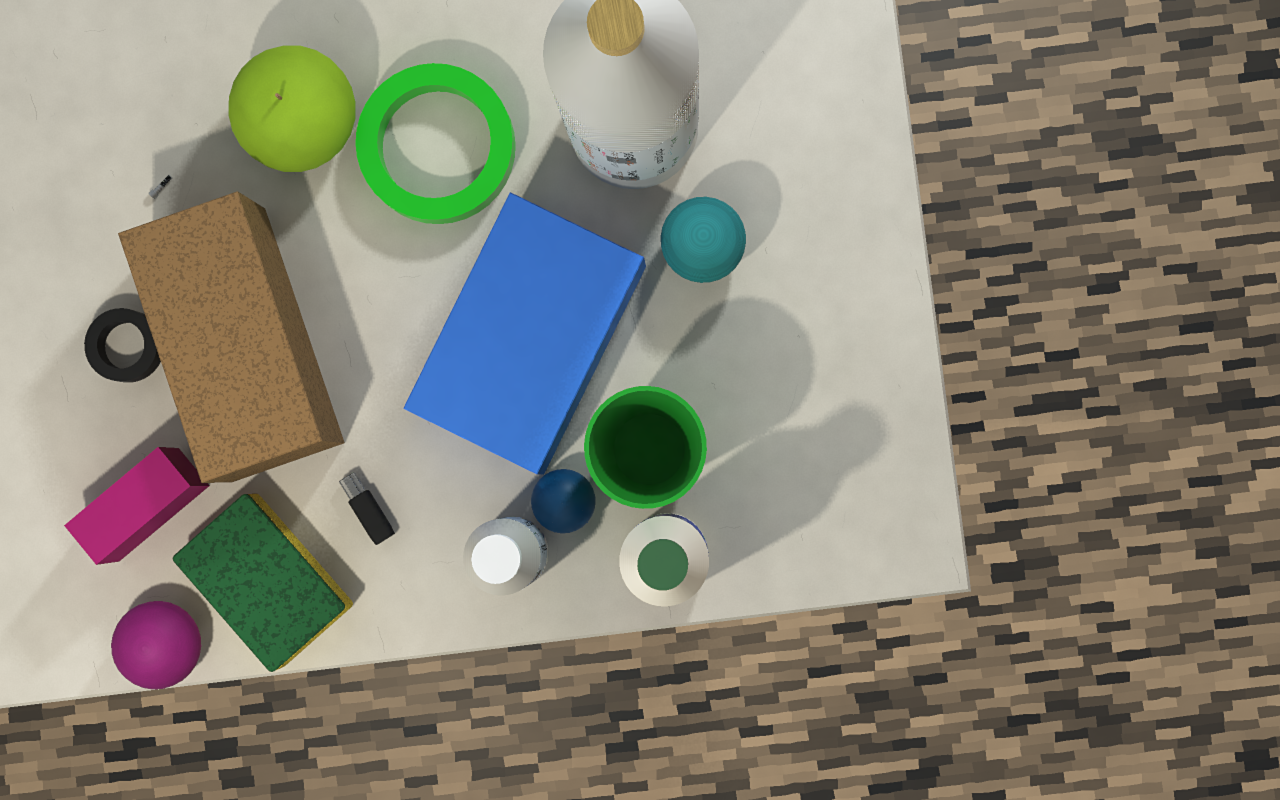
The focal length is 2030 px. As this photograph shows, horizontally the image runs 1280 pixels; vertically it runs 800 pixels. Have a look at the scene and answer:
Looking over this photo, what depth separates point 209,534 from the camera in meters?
1.34

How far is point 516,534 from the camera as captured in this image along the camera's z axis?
127.7 centimetres

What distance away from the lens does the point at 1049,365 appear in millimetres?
1965

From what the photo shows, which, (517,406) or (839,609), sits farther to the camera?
(839,609)

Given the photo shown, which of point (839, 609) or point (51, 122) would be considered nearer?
point (51, 122)

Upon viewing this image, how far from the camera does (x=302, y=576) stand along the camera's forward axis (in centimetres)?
133.5

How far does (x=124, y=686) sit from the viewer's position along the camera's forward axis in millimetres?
1372

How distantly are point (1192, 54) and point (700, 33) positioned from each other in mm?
779

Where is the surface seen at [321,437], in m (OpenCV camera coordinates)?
(-0.203, 0.024, 1.292)

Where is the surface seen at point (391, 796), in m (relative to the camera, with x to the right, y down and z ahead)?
(-0.241, 0.384, 1.967)

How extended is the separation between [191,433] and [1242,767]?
44.52 inches

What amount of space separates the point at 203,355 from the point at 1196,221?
106.8cm

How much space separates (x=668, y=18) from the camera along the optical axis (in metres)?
1.12

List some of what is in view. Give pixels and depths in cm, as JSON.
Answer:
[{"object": "block", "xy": [136, 505], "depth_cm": 132.3}]

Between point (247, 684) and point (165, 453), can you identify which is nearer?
point (165, 453)

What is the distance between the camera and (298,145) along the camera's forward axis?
1317 mm

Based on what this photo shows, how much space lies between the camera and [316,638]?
53.93 inches

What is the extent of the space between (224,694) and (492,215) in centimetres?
78.7
